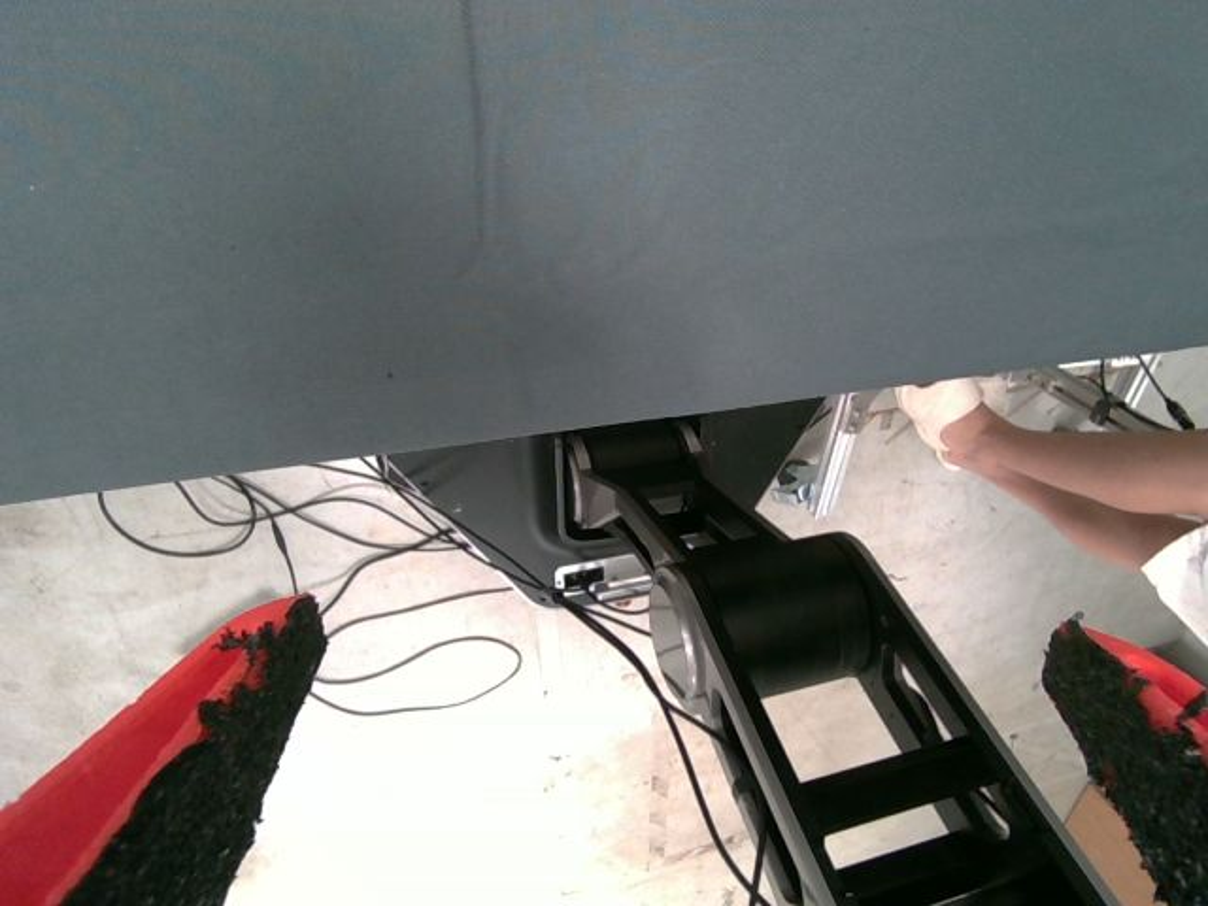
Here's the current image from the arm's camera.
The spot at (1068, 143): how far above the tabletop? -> 0.0 cm.
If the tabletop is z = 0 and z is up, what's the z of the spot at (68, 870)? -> 18.7 cm.
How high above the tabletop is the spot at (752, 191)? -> 0.0 cm.
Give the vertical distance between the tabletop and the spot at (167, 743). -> 17.6 cm.
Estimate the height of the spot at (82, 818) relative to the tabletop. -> 18.3 cm.
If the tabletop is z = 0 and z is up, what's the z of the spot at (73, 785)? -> 18.0 cm.
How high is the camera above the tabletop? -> 22.7 cm.
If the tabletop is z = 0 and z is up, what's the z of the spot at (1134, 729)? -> 19.6 cm.
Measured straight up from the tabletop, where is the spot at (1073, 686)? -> 18.8 cm.
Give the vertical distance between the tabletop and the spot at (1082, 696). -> 18.9 cm.
